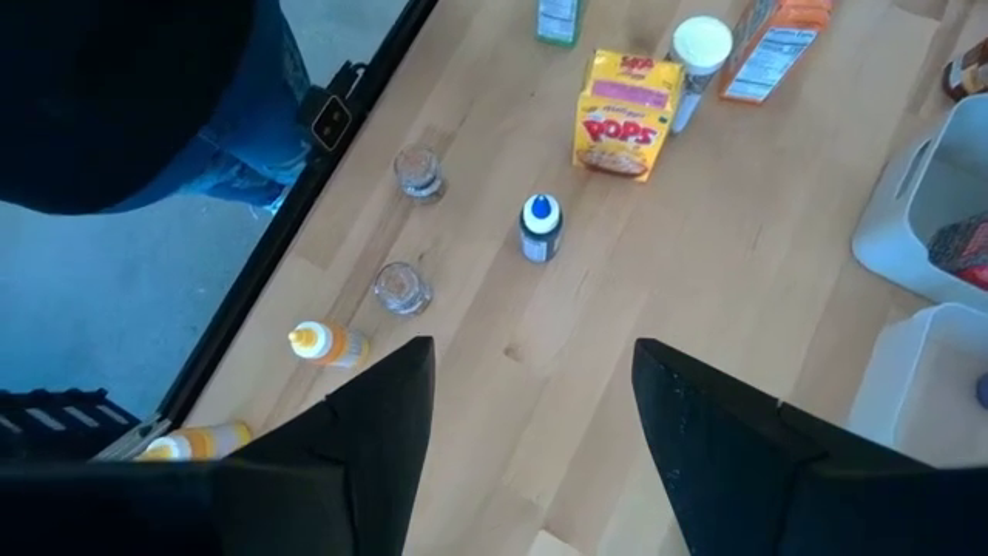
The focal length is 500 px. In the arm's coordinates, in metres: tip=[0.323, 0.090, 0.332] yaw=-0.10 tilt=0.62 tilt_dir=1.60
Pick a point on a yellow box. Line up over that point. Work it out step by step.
Yellow box: at (629, 98)
Spot straight below the gripper: (539, 392)
Gap right in the picture: about 0.070 m
Gap up in the picture: about 0.207 m
Picture right, in the arm's axes = (cos(yaw), sin(yaw)) = (cos(-0.10), sin(-0.10)) = (0.995, -0.100)
Picture up, in the arm's axes = (-sin(yaw), cos(yaw)) = (0.100, 0.995)
Move = gap right * picture right + gap up * picture up = 0.070 * (0.995, -0.100) + 0.207 * (0.100, 0.995) = (0.090, 0.199) m
New position = tip + move = (0.323, 0.090) + (0.090, 0.199) = (0.413, 0.289) m
Length of the move = sqrt(0.090^2 + 0.199^2) = 0.218 m
Lined up before the move (within 0.02 m)? 0.218 >= 0.02, so no
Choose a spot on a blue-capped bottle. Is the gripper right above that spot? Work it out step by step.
Blue-capped bottle: at (541, 221)
Spot straight below the gripper: (539, 392)
Gap right in the picture: about 0.004 m
Gap up in the picture: about 0.124 m
Picture right, in the arm's axes = (cos(yaw), sin(yaw)) = (cos(-0.10), sin(-0.10)) = (0.995, -0.100)
Picture up, in the arm's axes = (-sin(yaw), cos(yaw)) = (0.100, 0.995)
Move = gap right * picture right + gap up * picture up = 0.004 * (0.995, -0.100) + 0.124 * (0.100, 0.995) = (0.016, 0.123) m
New position = tip + move = (0.323, 0.090) + (0.016, 0.123) = (0.339, 0.213) m
Length of the move = sqrt(0.016^2 + 0.123^2) = 0.124 m
Lined up (within 0.02 m)? 0.124 >= 0.02, so no
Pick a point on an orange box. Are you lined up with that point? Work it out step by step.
Orange box: at (780, 25)
Spot straight below the gripper: (539, 392)
Gap right in the picture: about 0.192 m
Gap up in the picture: about 0.274 m
Picture right, in the arm's axes = (cos(yaw), sin(yaw)) = (cos(-0.10), sin(-0.10)) = (0.995, -0.100)
Picture up, in the arm's axes = (-sin(yaw), cos(yaw)) = (0.100, 0.995)
Move = gap right * picture right + gap up * picture up = 0.192 * (0.995, -0.100) + 0.274 * (0.100, 0.995) = (0.218, 0.253) m
New position = tip + move = (0.323, 0.090) + (0.218, 0.253) = (0.541, 0.343) m
Length of the move = sqrt(0.218^2 + 0.253^2) = 0.334 m
Lined up (within 0.02 m)? 0.334 >= 0.02, so no
